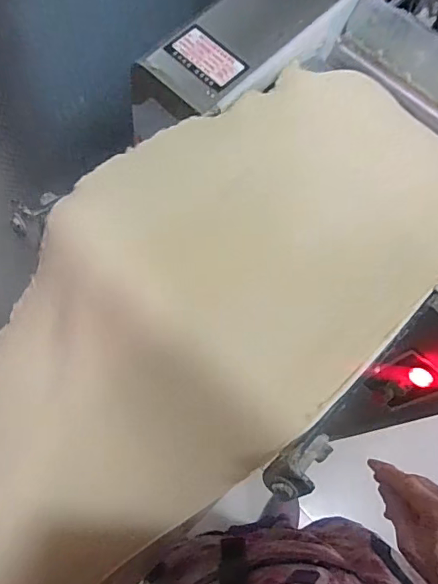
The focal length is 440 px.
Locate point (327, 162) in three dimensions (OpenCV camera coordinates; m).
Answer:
(0.119, -0.143, 0.585)

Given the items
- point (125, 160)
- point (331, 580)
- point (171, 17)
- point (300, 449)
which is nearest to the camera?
point (300, 449)

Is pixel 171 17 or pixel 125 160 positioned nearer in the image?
pixel 125 160

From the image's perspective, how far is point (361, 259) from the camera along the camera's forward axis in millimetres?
521

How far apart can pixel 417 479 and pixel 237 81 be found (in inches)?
20.05

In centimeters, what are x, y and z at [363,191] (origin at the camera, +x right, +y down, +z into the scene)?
(16.0, -10.7, 57.6)

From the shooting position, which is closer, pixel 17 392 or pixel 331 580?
pixel 331 580

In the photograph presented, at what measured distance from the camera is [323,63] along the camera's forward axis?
2.475ft

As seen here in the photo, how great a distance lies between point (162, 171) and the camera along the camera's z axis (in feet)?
1.707

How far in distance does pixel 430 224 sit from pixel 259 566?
1.433 feet

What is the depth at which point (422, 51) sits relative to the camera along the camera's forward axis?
726 millimetres

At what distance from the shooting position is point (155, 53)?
2.085ft

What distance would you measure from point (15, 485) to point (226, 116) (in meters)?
0.494

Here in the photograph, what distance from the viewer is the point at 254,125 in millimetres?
589

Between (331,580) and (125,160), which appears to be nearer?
(331,580)

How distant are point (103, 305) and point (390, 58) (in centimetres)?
57.0

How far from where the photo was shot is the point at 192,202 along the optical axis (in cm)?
52.2

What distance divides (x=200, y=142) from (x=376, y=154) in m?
0.218

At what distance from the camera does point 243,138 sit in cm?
57.3

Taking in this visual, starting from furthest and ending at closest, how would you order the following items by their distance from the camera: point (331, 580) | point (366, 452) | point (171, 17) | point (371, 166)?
1. point (366, 452)
2. point (171, 17)
3. point (371, 166)
4. point (331, 580)

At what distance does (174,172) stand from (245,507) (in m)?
1.116

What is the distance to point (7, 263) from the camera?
3.092 feet

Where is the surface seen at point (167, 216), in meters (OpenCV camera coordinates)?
(-0.063, -0.077, 0.507)
